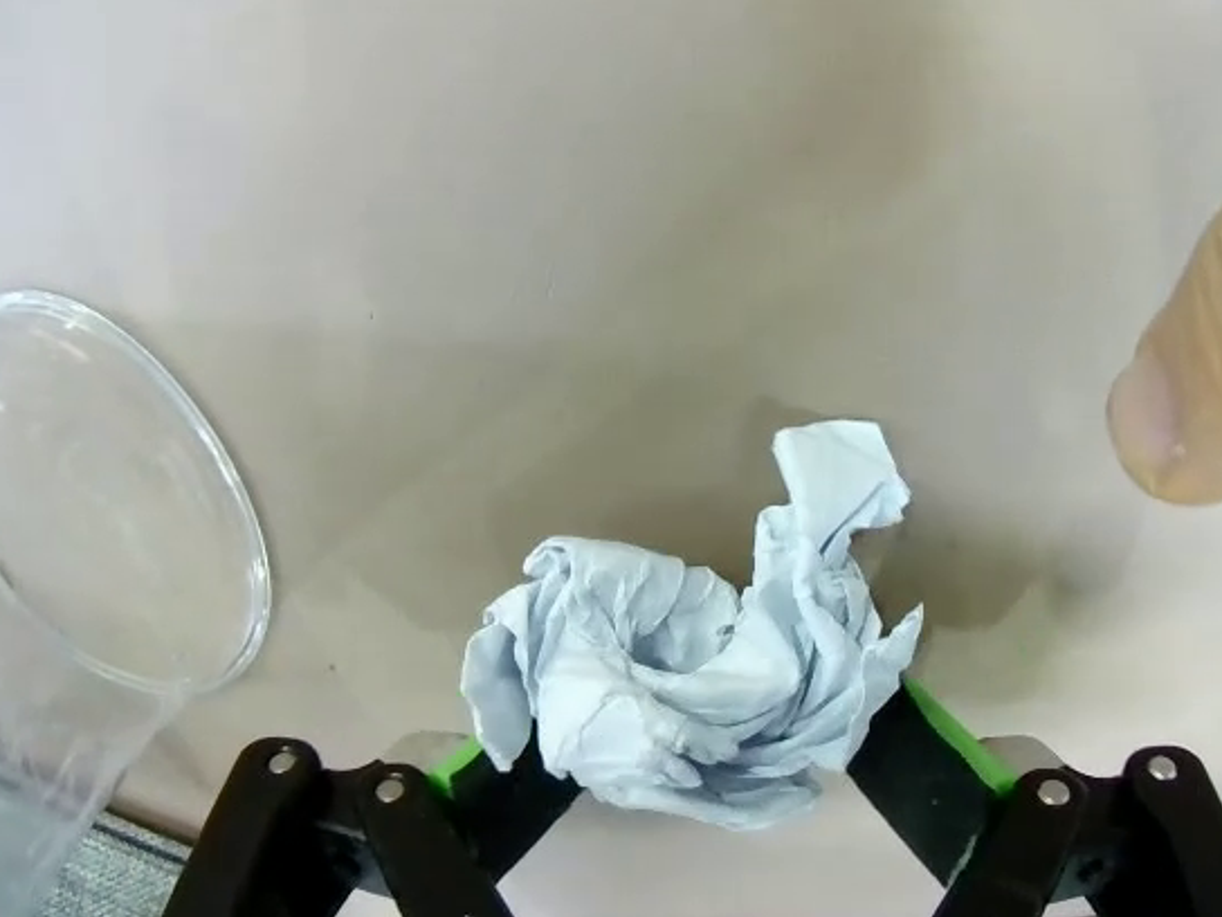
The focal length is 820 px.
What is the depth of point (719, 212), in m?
0.105
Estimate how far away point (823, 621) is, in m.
0.113
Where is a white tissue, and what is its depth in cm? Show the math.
Location: (684, 697)
Edge pixels: (495, 758), (865, 585)
Size in pixels = √((865 - 495)² + (758 - 585)²) = 408 px
True size ≈ 5.9 cm
Depth = focal length · true size / size in pixels = 820 · 5.9 / 408 = 11.9 cm
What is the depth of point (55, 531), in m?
0.113
